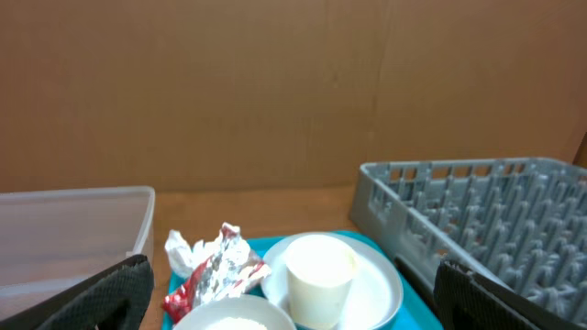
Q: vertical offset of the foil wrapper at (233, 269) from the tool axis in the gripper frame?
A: It's 19.2 centimetres down in the gripper's frame.
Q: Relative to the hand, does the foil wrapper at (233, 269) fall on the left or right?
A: Left.
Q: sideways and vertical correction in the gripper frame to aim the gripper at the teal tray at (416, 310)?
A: It's 15.2 centimetres to the right and 25.0 centimetres down.
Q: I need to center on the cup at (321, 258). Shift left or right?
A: Going by the photo, right.
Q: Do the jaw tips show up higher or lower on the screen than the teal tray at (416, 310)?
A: In the photo, the jaw tips appear higher than the teal tray at (416, 310).
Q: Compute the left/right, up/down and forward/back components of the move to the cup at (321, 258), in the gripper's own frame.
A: Using the gripper's own axes, the move from the fingertips to the cup at (321, 258) is 3.0 centimetres to the right, 16.2 centimetres down and 17.8 centimetres forward.
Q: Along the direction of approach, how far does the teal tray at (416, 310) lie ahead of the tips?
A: About 18.0 centimetres, forward only.
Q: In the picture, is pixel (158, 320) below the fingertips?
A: Yes.
